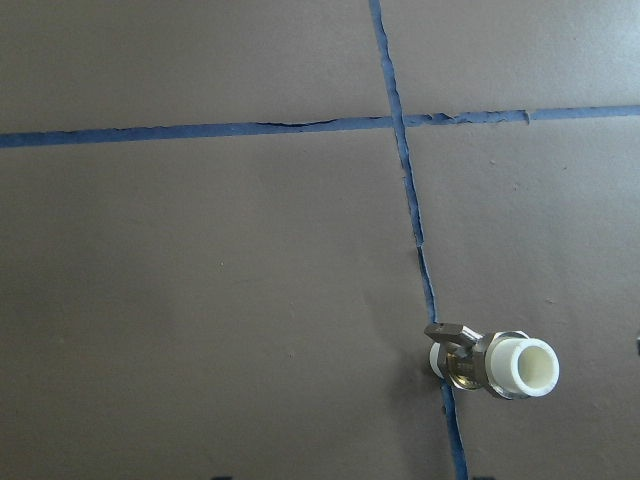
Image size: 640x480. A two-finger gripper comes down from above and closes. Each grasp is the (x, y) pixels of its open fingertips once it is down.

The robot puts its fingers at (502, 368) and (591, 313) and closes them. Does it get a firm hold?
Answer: No

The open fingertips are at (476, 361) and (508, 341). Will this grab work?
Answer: No

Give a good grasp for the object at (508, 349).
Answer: [[448, 392], [543, 330]]

